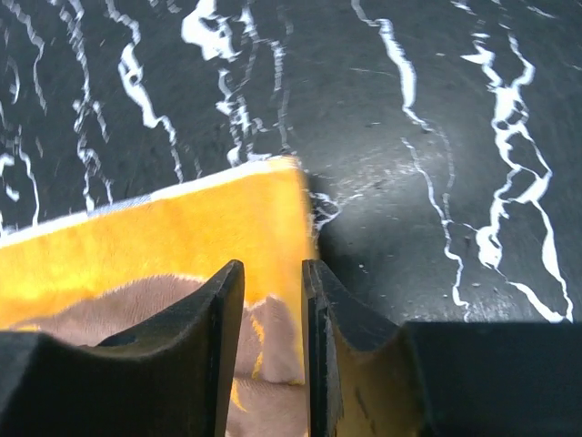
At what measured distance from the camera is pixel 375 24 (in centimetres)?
20.7

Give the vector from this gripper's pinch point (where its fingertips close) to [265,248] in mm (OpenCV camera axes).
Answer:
(-7, -2, 70)

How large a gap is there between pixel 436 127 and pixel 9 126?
26.4 centimetres

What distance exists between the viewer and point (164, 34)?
232 mm

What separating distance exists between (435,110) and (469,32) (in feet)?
0.137

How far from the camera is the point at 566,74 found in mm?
188

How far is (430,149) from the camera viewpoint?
0.202 meters

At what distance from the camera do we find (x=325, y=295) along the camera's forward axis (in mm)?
102

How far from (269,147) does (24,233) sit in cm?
17.2

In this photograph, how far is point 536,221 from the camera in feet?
0.628

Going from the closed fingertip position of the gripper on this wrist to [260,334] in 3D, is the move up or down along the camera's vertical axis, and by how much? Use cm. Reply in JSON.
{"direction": "down", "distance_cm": 4.6}

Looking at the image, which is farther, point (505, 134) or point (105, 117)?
point (105, 117)

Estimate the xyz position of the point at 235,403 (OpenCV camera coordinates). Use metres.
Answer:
(-0.031, 0.103, 0.218)

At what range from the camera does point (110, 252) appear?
0.791 ft

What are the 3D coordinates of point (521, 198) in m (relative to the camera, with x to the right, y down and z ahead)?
(0.114, -0.010, 0.193)

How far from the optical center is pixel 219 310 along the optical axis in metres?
0.094

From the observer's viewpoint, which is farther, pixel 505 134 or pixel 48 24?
pixel 48 24

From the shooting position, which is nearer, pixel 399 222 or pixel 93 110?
pixel 399 222

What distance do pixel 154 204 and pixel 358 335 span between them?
187mm

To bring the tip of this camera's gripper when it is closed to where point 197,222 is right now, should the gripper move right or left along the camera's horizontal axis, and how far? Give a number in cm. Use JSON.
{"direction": "left", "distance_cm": 4.7}

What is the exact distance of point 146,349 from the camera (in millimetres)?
62

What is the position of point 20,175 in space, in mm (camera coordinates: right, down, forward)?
(-175, -28, 255)

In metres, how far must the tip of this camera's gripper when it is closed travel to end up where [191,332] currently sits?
0.073

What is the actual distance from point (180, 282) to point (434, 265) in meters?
0.141

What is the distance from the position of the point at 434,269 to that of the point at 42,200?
24.1cm
